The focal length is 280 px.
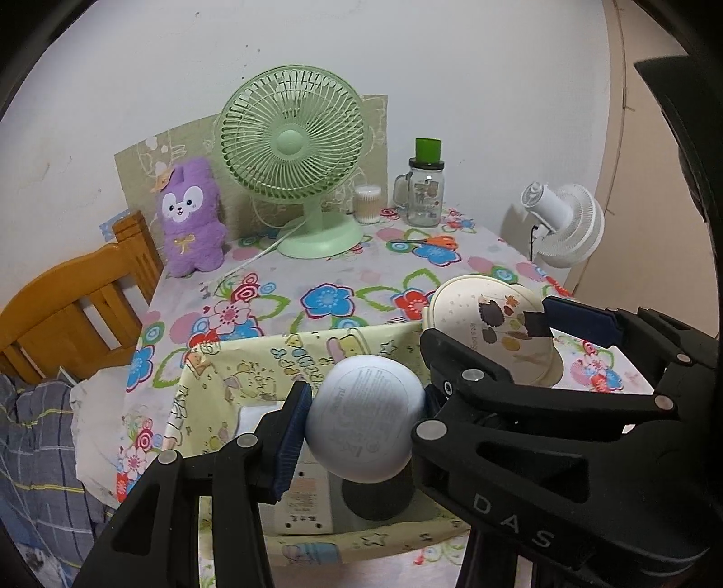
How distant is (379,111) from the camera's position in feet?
1.592

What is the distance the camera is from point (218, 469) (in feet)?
0.200

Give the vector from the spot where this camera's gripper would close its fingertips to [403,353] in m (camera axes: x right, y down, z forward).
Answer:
(0.032, -0.004, 0.093)

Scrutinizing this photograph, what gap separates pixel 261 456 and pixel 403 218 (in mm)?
596

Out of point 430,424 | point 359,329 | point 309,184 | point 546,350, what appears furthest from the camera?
point 309,184

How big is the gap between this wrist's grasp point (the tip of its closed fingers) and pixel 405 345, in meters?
0.095

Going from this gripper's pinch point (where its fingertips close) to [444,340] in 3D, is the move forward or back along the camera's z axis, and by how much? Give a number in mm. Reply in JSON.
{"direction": "back", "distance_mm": 23}

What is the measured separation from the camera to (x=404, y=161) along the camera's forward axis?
0.585 m

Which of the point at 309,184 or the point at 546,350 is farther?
the point at 309,184

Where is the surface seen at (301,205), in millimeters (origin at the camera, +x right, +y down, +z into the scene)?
(-140, -245, 571)

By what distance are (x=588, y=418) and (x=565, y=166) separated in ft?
3.809

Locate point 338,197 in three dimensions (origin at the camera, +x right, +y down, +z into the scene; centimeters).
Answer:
(-6.0, -27.0, 59.0)

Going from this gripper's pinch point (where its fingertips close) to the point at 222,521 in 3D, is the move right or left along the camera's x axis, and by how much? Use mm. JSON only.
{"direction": "left", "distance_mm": 32}

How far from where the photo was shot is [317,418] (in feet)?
0.328

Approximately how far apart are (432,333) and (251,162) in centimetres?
34.9

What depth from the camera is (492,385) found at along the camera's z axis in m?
0.072

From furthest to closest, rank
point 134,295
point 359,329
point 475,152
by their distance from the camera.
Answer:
1. point 475,152
2. point 134,295
3. point 359,329

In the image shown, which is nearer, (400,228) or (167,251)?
(167,251)

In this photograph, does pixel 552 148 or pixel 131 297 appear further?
pixel 552 148

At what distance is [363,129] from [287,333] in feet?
0.981

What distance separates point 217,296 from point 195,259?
10.7cm

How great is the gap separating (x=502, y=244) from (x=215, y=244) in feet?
1.842

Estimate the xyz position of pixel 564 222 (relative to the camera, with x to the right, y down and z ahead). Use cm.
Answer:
(59.2, -27.7, 63.4)

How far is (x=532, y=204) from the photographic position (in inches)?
24.67

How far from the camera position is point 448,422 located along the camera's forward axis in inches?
2.41

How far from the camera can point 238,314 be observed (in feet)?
1.212

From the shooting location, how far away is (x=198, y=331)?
348mm
